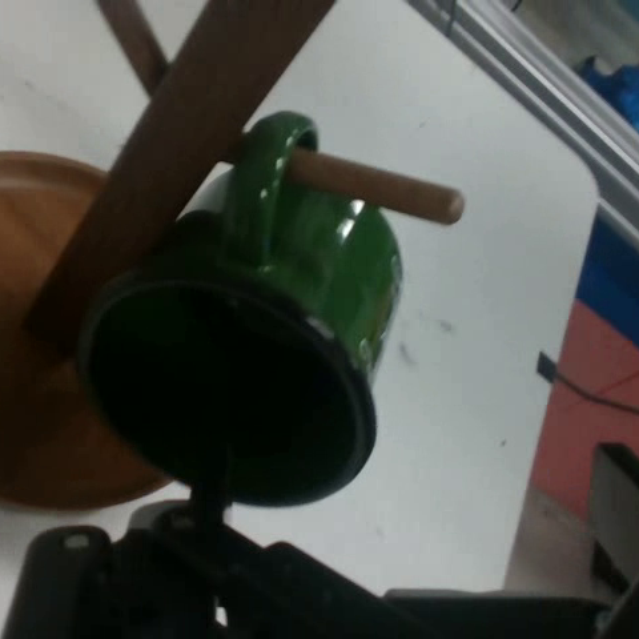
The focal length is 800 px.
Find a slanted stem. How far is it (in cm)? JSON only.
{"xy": [192, 132], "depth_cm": 21.2}
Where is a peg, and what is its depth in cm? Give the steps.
Location: (392, 188)
Edge pixels: (291, 164), (463, 210)
Apparent size = sqrt((463 - 291)**2 + (210 - 164)**2) = 178 px
True size ~ 4.6 cm
Distance = focal length * true size / apparent size = 800 * 4.6 / 178 = 20.7 cm
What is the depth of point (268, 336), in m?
0.288
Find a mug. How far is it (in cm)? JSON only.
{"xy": [356, 278], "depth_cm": 23.4}
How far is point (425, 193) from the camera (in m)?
0.202
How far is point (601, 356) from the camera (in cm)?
104.1
